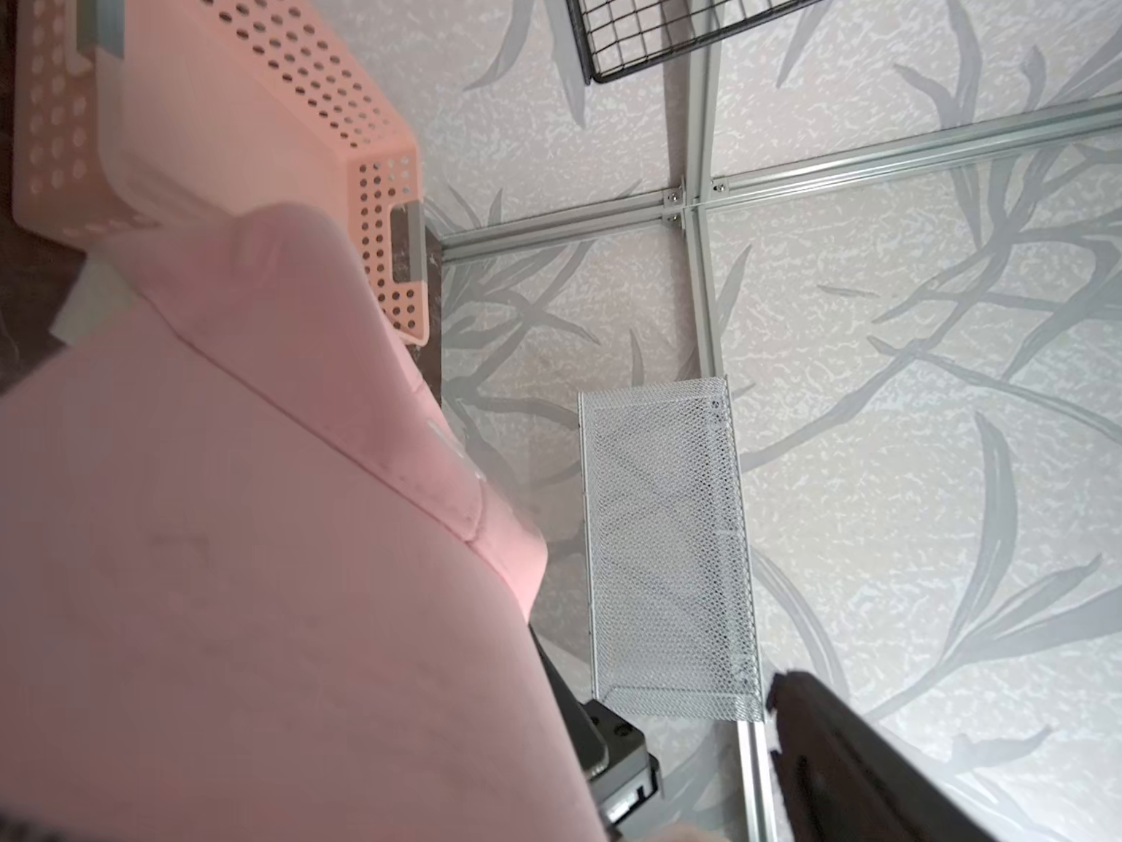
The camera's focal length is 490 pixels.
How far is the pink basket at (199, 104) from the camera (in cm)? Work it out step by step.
Actual size ≈ 32.0 cm
Edge pixels: (14, 153), (419, 167)
Size in pixels = √((419 - 14)² + (167 - 153)²) = 405 px
Depth = focal length × actual size / size in pixels = 490 × 32.0 / 405 = 38.7 cm
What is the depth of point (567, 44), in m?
0.506
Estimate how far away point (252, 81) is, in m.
0.403
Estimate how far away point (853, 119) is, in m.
0.621
